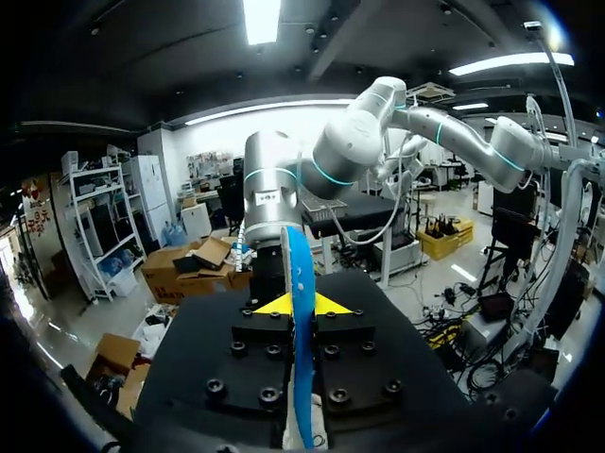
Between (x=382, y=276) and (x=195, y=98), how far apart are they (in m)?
4.865

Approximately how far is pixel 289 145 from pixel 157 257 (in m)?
1.767

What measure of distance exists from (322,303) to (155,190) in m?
4.408

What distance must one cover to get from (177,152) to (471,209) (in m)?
6.950

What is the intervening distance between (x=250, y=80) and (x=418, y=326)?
196.00 inches

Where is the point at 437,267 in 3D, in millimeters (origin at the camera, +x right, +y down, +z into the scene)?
(1402, 491, 1736)

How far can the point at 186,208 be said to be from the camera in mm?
3587

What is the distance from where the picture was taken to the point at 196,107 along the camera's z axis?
3465mm

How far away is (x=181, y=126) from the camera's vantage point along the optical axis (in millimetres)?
3938

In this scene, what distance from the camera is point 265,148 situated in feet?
1.086

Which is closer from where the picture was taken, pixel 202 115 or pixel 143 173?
pixel 143 173

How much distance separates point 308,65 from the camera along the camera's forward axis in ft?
10.533

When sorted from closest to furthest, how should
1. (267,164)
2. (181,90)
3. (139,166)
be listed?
(267,164) → (139,166) → (181,90)

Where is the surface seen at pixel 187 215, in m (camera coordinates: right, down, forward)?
(-2.252, -0.107, 3.387)

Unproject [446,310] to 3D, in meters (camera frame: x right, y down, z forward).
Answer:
(1.104, 0.700, 1.145)

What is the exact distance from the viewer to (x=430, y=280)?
1.573 meters

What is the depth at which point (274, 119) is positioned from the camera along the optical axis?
4328 mm

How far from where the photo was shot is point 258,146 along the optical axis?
33.6 centimetres

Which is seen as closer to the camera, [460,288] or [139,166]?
[460,288]

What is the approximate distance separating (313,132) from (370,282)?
4.612 m

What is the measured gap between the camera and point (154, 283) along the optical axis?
1334 mm

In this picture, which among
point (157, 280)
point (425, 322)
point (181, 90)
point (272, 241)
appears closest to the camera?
point (272, 241)

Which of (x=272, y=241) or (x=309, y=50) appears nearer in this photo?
(x=272, y=241)
